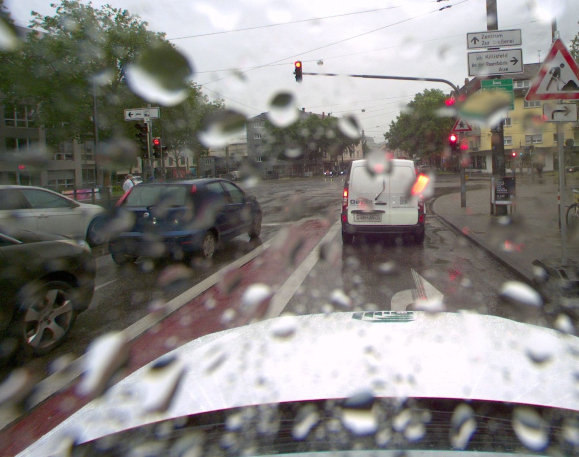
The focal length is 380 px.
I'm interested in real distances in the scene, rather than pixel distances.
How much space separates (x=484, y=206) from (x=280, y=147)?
67847 mm

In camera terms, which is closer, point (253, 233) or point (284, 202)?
point (253, 233)

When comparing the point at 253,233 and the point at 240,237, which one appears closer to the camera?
the point at 240,237

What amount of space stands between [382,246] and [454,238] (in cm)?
175

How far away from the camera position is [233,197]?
8.21 meters

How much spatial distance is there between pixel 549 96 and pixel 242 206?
6295 millimetres

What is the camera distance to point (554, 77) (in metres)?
3.61

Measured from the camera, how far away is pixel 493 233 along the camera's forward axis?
25.4ft

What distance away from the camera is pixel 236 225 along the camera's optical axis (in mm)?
8127

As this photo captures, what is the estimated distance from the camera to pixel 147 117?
54.9 ft

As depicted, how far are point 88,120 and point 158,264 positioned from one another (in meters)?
42.1

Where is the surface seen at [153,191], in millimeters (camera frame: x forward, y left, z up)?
(6824, 2136, 634)

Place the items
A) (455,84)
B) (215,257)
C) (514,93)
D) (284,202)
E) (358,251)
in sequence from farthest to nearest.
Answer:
(284,202), (455,84), (514,93), (358,251), (215,257)

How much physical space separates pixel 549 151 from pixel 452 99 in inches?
1889

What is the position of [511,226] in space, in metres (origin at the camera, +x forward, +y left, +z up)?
(10.86, -7.01, -0.05)

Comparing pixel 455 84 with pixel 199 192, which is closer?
pixel 199 192

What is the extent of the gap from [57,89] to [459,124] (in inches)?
1678

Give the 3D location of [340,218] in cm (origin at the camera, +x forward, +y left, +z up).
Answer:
(759, -104, 19)

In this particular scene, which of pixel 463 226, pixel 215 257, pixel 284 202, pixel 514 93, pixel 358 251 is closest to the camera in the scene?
pixel 215 257

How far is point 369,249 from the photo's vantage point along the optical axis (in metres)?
7.51

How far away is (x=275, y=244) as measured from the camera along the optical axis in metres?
8.23

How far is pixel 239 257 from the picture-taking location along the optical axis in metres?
7.30

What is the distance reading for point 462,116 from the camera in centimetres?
1366
